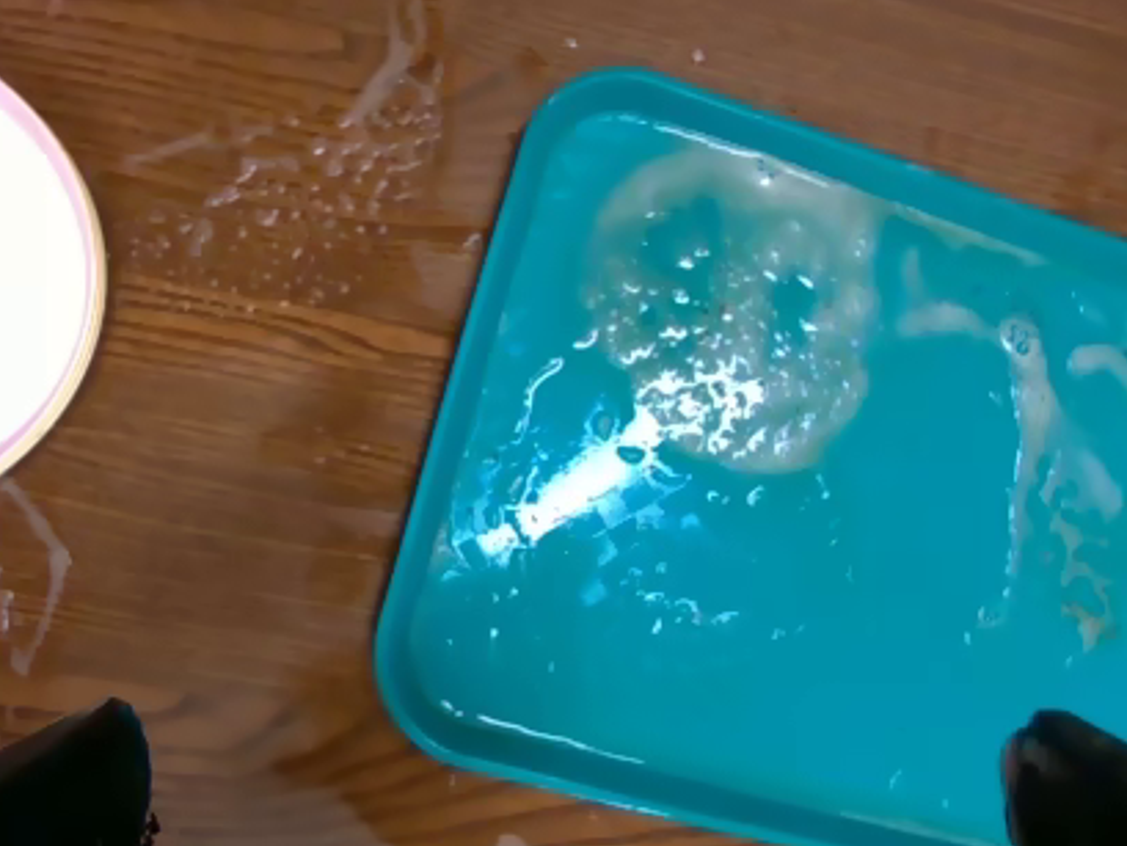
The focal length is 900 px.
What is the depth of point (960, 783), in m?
0.400
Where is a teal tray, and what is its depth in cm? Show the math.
Pixel: (872, 483)
Edges: (786, 845), (976, 189)
Apparent size = √((976 - 786)² + (845 - 189)²) = 683 px
Physical size ≈ 30.7 cm
Depth = focal length × physical size / apparent size = 900 × 30.7 / 683 = 40.5 cm
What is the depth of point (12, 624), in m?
0.344
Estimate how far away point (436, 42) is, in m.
0.394
